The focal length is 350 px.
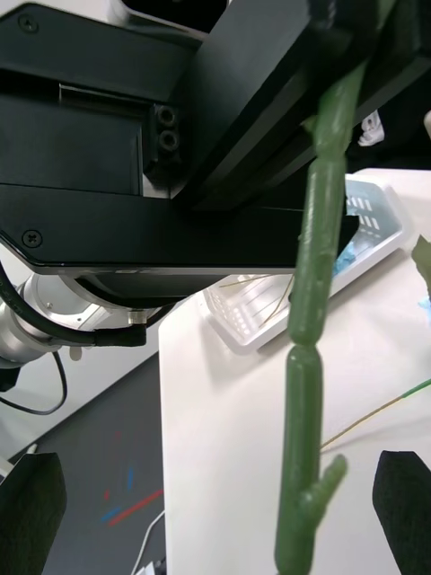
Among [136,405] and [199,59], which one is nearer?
[199,59]

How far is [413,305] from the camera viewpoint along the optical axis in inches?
18.90

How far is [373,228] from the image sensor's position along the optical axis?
653 millimetres

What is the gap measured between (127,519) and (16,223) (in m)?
1.867

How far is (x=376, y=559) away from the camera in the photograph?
29.5 centimetres

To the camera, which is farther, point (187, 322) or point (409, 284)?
point (187, 322)

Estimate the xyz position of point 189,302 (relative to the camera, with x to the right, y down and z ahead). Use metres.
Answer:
(-0.059, 0.039, 1.006)

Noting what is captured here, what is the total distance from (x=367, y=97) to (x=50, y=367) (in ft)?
9.220

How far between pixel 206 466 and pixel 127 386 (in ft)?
7.301

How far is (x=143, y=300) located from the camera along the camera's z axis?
16.2 cm

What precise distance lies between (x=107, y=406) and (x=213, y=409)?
221.0cm

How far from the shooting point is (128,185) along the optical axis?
0.334 ft

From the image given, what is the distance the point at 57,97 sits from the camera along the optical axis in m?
0.097

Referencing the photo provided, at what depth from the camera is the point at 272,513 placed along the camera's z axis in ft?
1.255

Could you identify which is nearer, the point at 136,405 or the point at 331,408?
the point at 331,408

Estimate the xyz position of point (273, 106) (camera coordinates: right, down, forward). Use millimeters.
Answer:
(13, -39, 75)

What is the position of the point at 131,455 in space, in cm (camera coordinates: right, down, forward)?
(-43.8, 92.4, 193.8)

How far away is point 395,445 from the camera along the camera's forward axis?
0.356 meters

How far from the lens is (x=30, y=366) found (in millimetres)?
2508

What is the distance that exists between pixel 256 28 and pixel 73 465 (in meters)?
2.610

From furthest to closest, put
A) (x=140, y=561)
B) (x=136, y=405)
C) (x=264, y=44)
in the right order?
(x=136, y=405), (x=140, y=561), (x=264, y=44)

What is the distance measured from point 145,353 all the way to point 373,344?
2390mm

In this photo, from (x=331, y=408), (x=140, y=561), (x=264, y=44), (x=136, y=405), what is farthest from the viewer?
(x=136, y=405)
